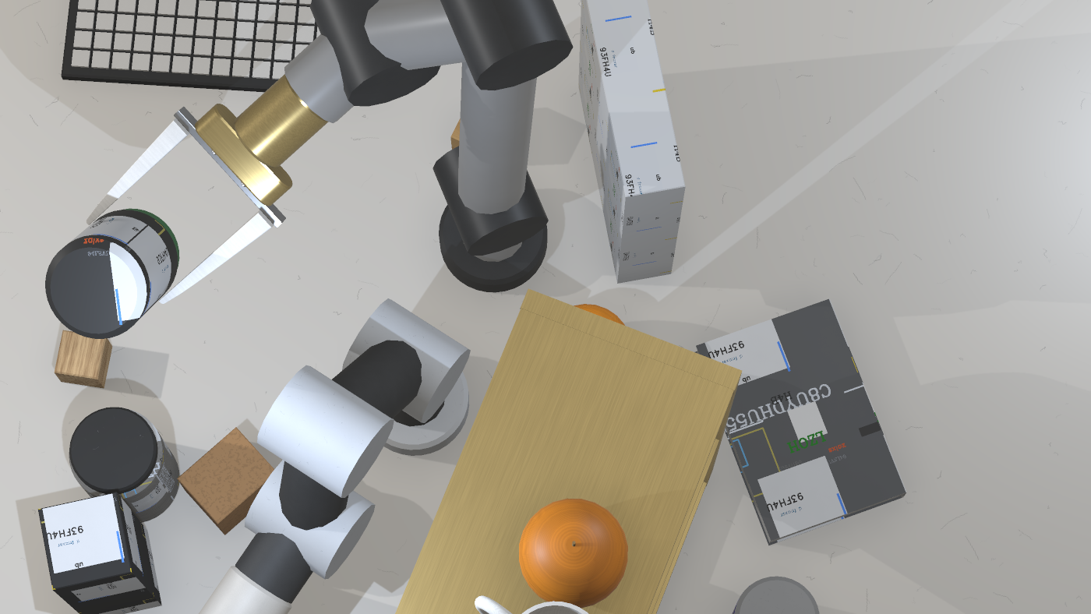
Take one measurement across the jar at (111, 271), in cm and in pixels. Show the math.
Physical span ≈ 7.9 cm
Edge pixels: (76, 236), (149, 308)
Span in pixels = √((149 - 76)² + (308 - 236)²) = 103 px
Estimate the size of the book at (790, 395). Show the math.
Physical span ≈ 19.4 cm
Edge pixels: (762, 322), (838, 519)
Span in pixels = √((838 - 762)² + (519 - 322)²) = 211 px
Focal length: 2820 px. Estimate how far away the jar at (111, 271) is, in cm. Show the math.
Depth = focal length · physical span / span in pixels = 2820 · 7.9 / 103 = 216.3 cm
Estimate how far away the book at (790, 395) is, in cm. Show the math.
Depth = focal length · physical span / span in pixels = 2820 · 19.4 / 211 = 259.3 cm
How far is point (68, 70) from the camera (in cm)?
265.9
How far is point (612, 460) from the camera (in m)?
2.173
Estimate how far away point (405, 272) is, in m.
2.625
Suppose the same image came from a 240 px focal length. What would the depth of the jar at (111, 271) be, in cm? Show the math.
Depth = focal length · physical span / span in pixels = 240 · 7.9 / 103 = 18.4 cm
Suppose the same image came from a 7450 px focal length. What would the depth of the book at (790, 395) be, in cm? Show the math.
Depth = focal length · physical span / span in pixels = 7450 · 19.4 / 211 = 685.0 cm
